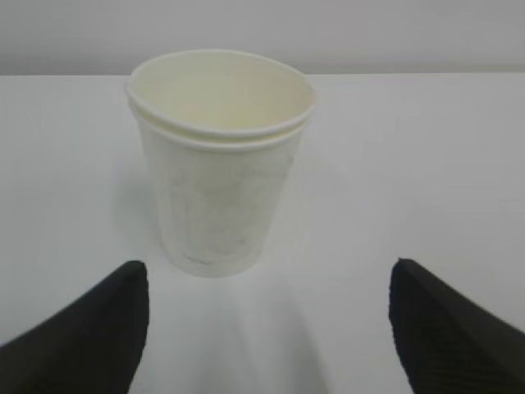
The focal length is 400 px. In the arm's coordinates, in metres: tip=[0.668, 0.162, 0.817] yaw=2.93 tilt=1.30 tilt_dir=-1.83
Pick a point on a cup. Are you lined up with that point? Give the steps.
Cup: at (223, 115)
Where the gripper would land, going straight down: (245, 382)
Error right in the image ≈ -0.023 m
Error up in the image ≈ 0.096 m
Image right, in the arm's axes = (cos(yaw), sin(yaw)) = (cos(2.93), sin(2.93)) = (-0.978, 0.210)
Image up, in the arm's axes = (-sin(yaw), cos(yaw)) = (-0.210, -0.978)
Move = error right × image right + error up × image up = -0.023 × (-0.978, 0.210) + 0.096 × (-0.210, -0.978) = (0.002, -0.099) m
Goal = tip + move = (0.668, 0.162) + (0.002, -0.099) = (0.670, 0.063) m
Length of the move = √(0.002² + (-0.099)²) = 0.099 m
Lined up (within 0.02 m)? 0.099 ≥ 0.02, so no
